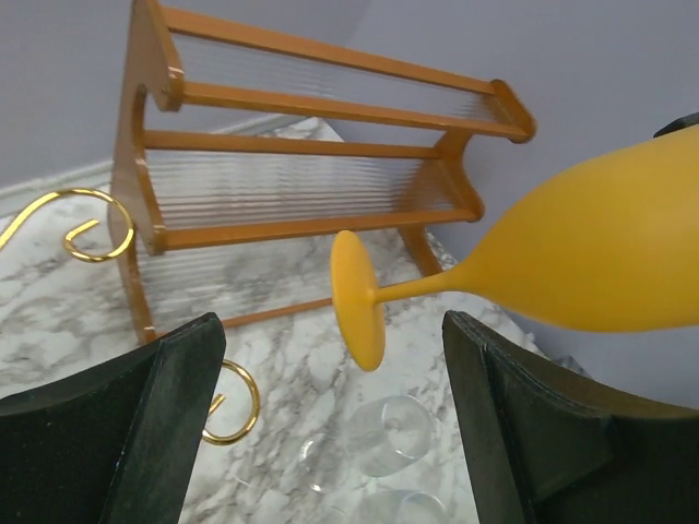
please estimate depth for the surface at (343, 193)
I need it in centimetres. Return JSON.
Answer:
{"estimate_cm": 75.7}
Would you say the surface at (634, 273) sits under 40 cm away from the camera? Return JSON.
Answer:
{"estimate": true}
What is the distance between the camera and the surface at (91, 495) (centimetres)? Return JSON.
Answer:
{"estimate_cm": 7.2}
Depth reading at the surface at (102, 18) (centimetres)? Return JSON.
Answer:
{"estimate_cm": 43.0}
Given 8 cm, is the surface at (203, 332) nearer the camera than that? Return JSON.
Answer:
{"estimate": false}
